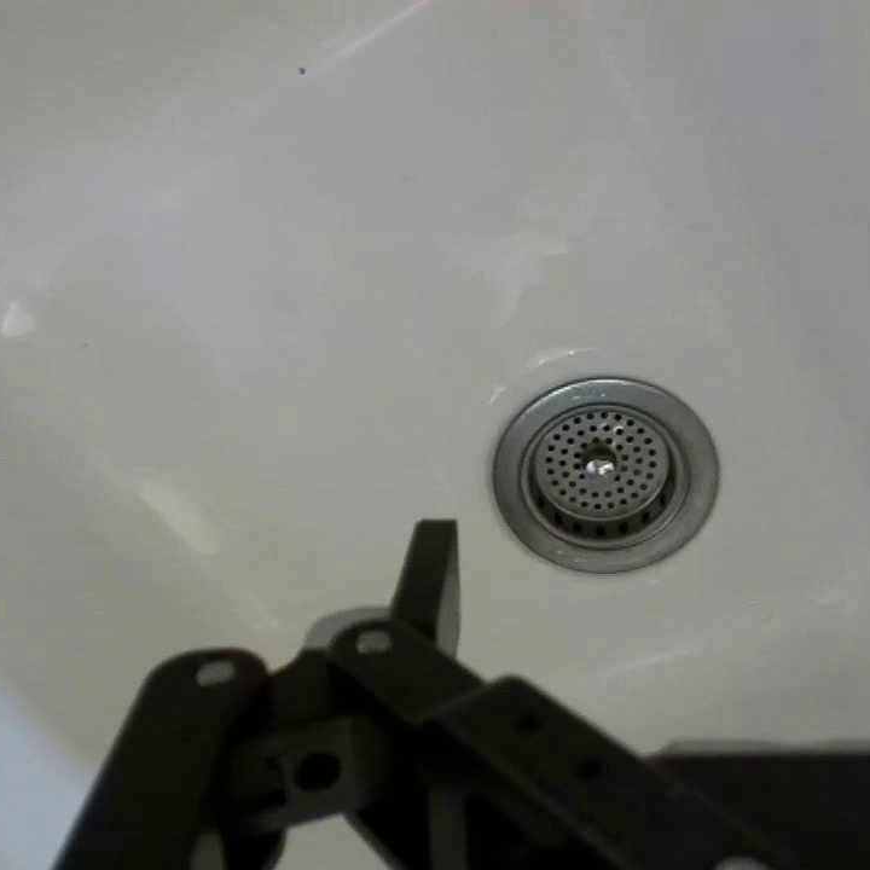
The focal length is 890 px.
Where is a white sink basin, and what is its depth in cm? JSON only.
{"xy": [198, 249], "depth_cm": 39.7}
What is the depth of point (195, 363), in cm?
42.2
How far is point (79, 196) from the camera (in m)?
0.385
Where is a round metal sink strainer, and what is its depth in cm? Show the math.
Location: (607, 454)
Endpoints: (496, 493), (715, 457)
Size in pixels = √((715 − 496)² + (493 − 457)²) = 222 px
True size ≈ 11.2 cm
Distance from the camera = focal length × true size / size in pixels = 890 × 11.2 / 222 = 44.9 cm
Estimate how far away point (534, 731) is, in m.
0.090
